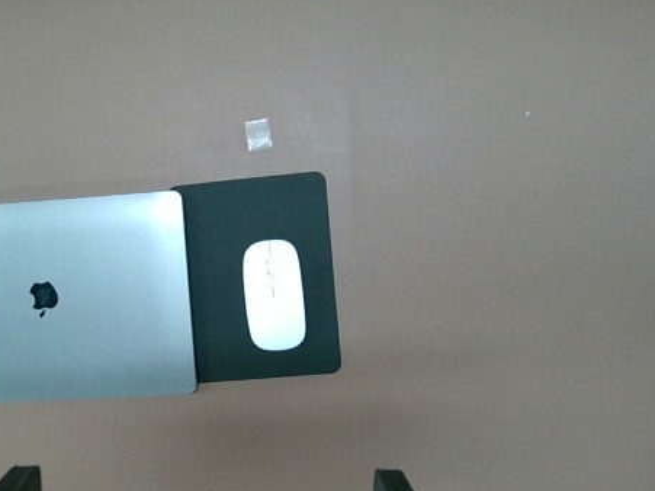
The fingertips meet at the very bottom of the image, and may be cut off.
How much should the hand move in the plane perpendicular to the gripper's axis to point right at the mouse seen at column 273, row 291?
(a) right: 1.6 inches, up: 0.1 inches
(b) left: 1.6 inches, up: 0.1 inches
a
